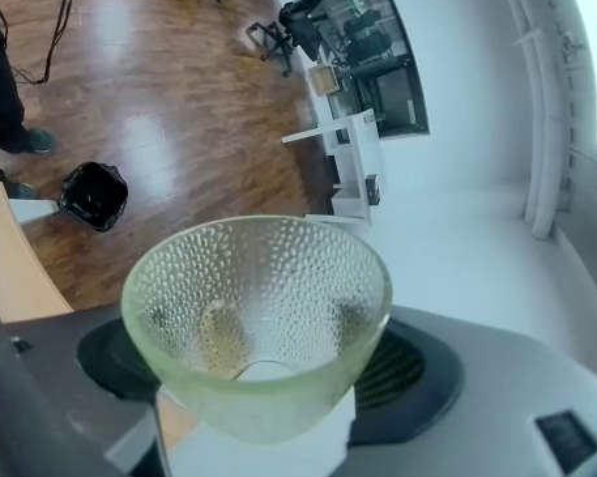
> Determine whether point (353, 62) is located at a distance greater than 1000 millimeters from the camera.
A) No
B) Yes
B) Yes
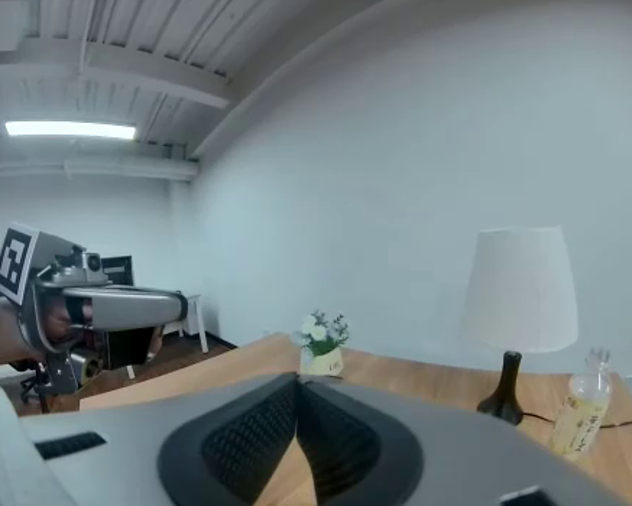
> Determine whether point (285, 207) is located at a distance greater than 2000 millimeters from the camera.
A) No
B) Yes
A) No
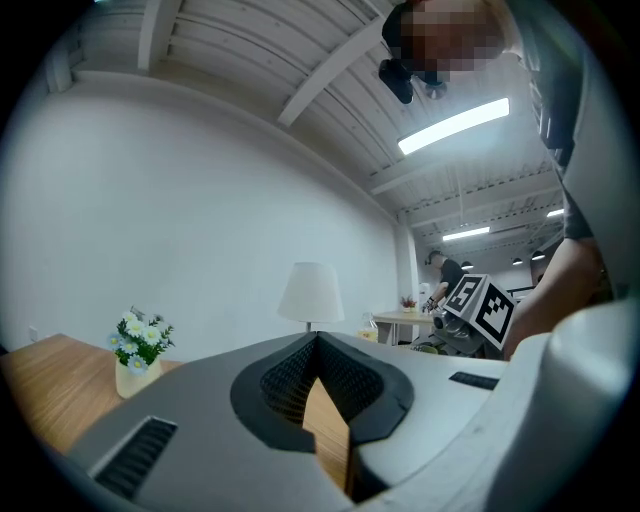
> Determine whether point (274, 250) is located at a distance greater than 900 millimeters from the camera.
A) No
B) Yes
B) Yes
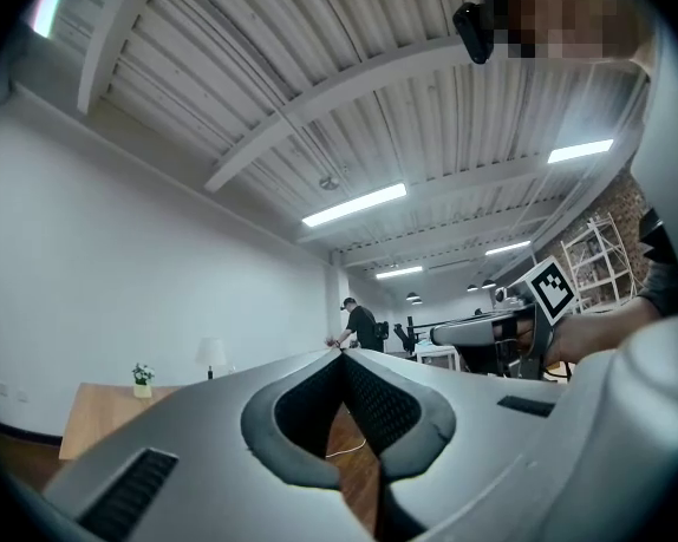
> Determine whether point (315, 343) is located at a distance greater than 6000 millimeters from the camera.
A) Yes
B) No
B) No
